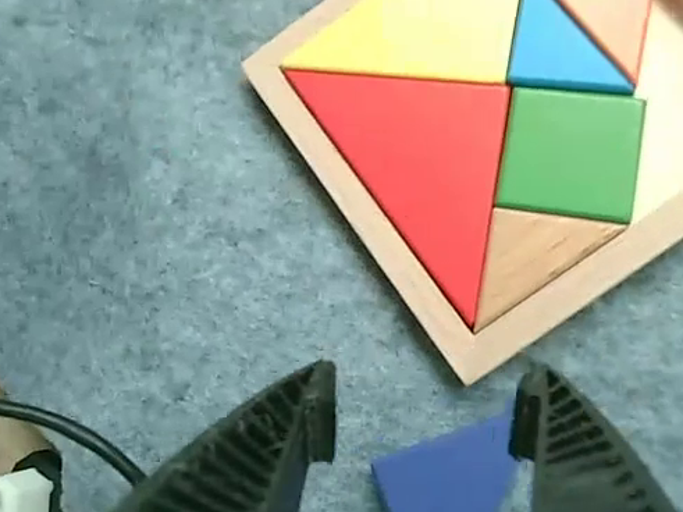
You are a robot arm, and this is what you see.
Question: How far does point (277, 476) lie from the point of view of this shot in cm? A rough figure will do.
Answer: Roughly 9cm.

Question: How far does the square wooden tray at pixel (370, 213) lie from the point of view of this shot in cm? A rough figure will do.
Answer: Roughly 18cm.

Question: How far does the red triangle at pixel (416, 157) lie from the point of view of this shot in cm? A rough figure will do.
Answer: Roughly 18cm.

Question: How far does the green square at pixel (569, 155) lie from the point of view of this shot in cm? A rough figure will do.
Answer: Roughly 16cm.

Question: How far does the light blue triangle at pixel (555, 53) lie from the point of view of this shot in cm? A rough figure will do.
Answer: Roughly 17cm.

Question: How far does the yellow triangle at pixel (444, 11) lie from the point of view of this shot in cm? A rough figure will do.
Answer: Roughly 18cm.

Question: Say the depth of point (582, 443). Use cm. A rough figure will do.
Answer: Roughly 10cm from the viewpoint.

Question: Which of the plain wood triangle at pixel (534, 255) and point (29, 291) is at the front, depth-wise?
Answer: The nearer one is the plain wood triangle at pixel (534, 255).

